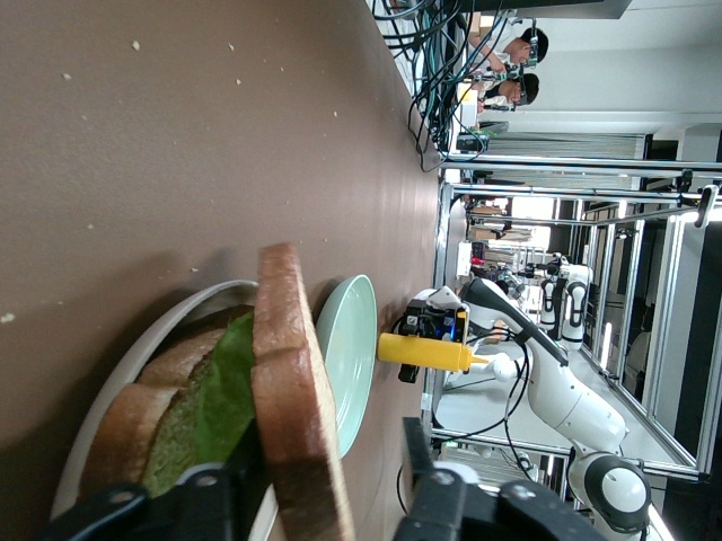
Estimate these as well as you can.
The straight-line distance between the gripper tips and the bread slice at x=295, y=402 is 5 centimetres.
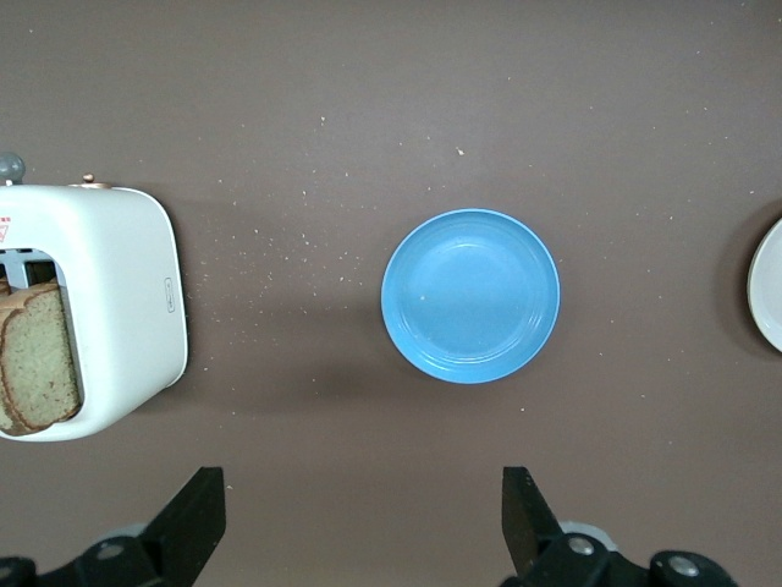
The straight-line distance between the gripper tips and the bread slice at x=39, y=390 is 33 centimetres.
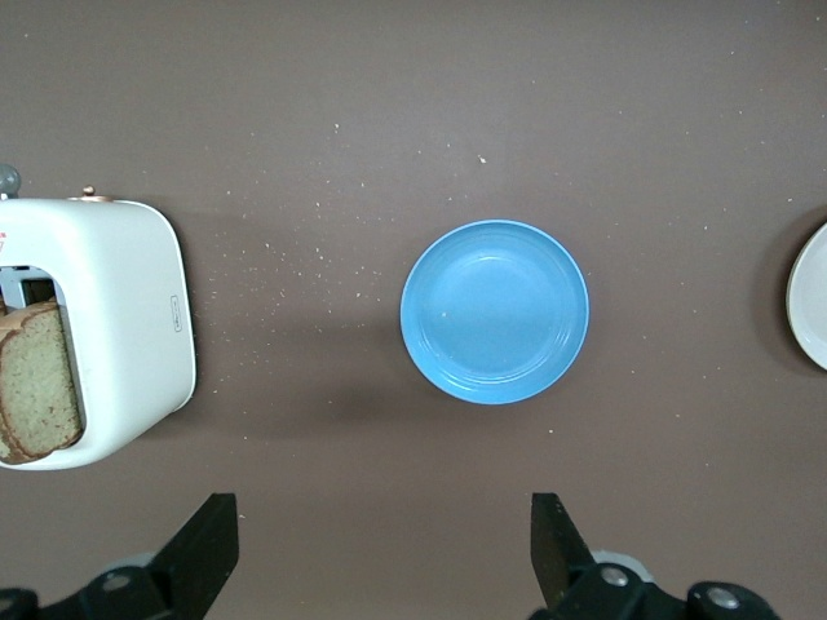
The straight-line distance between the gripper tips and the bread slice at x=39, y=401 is 33 centimetres.
